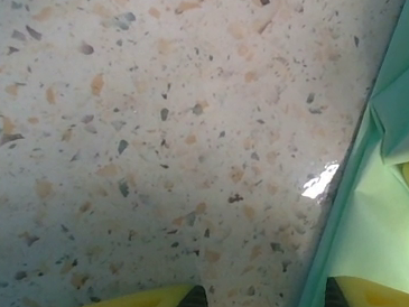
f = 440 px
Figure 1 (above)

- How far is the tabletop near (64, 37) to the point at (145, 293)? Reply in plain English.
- ~0.049 m
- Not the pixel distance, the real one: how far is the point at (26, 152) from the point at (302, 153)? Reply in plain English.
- That's roughly 0.054 m.
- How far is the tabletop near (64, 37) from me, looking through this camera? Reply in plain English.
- Roughly 0.081 m.
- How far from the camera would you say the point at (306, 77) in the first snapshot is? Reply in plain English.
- Close to 0.089 m.
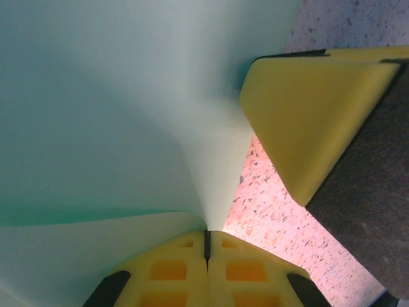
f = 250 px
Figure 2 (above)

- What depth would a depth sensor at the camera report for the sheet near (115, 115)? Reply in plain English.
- Estimated at 0.065 m.
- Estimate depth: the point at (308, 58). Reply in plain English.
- 0.061 m or so.
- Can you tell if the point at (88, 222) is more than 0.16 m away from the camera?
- No.
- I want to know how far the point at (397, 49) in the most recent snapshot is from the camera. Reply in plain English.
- 0.069 m.
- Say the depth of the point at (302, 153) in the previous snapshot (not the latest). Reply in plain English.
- 0.092 m from the camera.
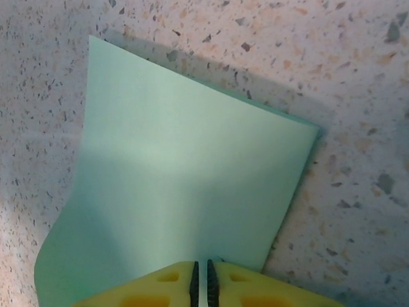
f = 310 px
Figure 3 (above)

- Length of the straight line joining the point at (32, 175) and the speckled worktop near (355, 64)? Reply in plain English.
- The distance is about 0.166 m.
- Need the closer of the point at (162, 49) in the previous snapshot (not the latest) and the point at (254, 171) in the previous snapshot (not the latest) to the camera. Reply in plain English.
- The point at (162, 49) in the previous snapshot (not the latest) is closest.
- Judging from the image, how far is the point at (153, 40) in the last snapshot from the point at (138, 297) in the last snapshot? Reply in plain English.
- Looks like 0.081 m.
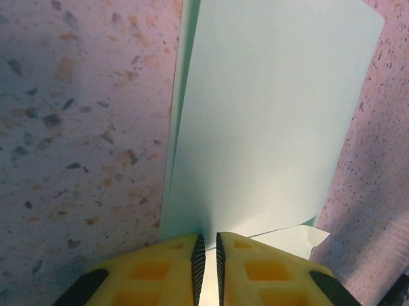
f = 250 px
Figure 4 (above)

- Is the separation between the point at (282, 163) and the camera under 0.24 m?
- Yes.
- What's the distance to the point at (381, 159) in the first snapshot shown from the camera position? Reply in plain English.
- 0.094 m from the camera.
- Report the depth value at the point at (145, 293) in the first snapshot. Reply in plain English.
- 0.083 m.
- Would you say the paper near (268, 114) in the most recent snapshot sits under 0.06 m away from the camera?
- No.
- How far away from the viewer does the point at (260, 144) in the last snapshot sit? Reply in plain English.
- It's 0.099 m away.
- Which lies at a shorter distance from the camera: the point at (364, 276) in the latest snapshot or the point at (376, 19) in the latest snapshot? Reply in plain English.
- That would be the point at (376, 19) in the latest snapshot.
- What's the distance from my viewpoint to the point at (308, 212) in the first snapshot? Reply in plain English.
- About 0.094 m from the camera.
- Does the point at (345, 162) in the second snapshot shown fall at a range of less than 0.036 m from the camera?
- No.
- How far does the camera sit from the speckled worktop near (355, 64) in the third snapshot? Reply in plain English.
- Around 0.069 m.
